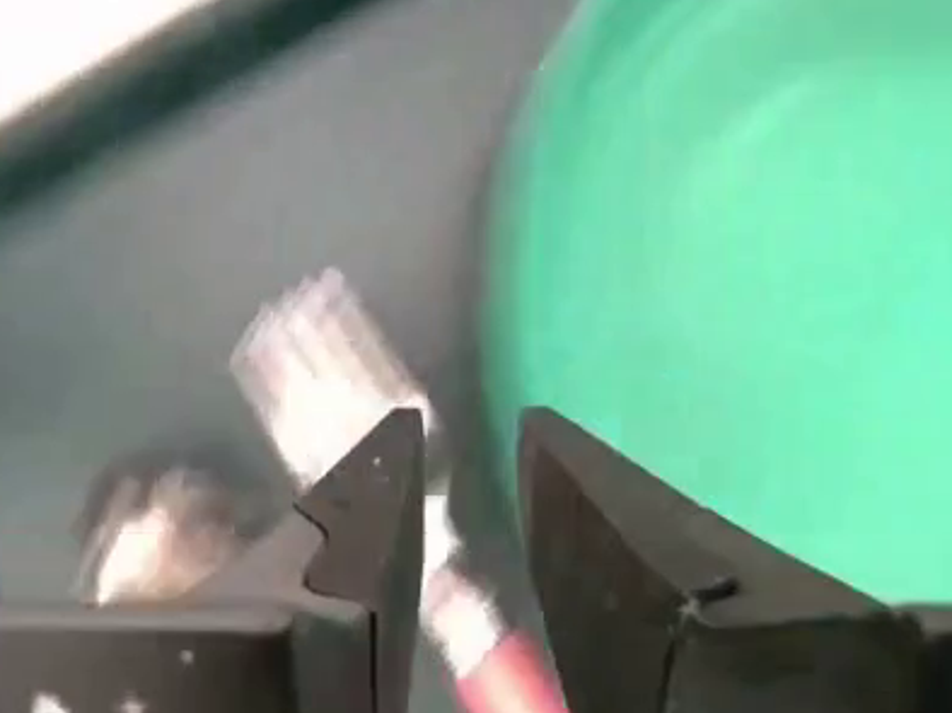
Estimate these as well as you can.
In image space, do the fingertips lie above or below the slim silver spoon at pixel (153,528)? above
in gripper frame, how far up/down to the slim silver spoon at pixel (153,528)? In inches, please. down 2.5 inches
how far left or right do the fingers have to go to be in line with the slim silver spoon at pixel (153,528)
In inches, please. left 2.8 inches
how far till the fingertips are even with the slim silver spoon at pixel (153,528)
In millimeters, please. 72 millimeters
